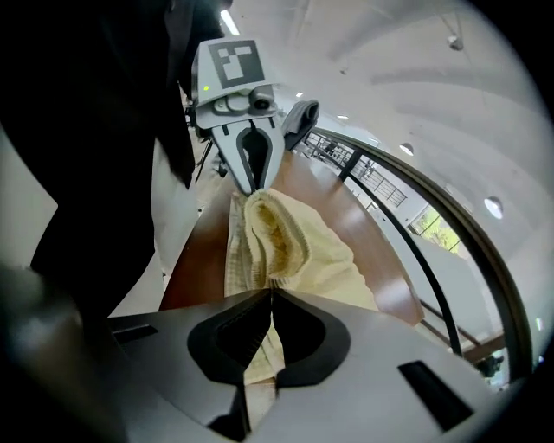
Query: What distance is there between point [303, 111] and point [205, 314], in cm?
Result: The estimated distance from point [205, 314] to point [303, 111] is 122.0 centimeters.
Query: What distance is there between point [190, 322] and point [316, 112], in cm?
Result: The estimated distance from point [316, 112] to point [190, 322] is 122.7 centimeters.
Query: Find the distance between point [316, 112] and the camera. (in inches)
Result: Relative to the camera, point [316, 112] sits at a depth of 30.9 inches.
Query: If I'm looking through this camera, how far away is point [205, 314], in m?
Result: The z-distance from the camera to point [205, 314] is 0.062 meters.
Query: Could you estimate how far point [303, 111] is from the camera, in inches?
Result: Point [303, 111] sits 31.4 inches from the camera.
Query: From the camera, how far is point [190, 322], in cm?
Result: Along the camera's viewing axis, point [190, 322] is 5.2 centimeters out.
